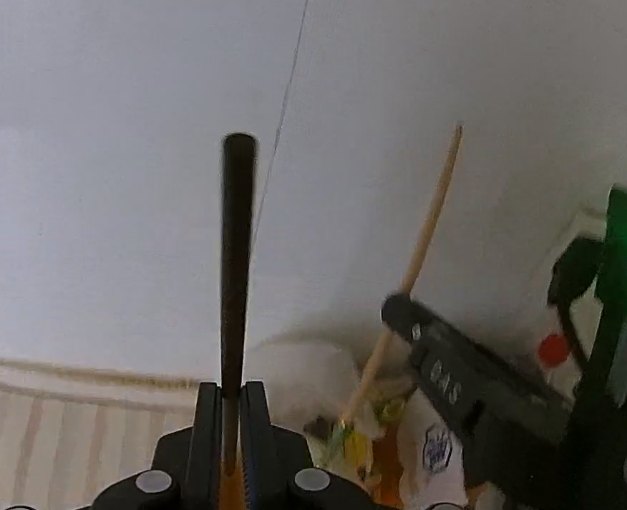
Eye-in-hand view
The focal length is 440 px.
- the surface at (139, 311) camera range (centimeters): 31
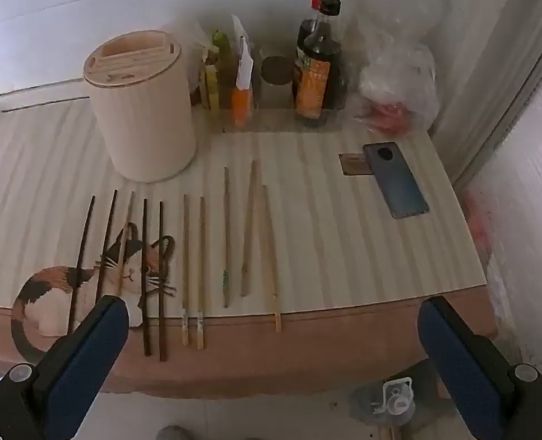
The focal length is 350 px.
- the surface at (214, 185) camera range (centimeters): 48
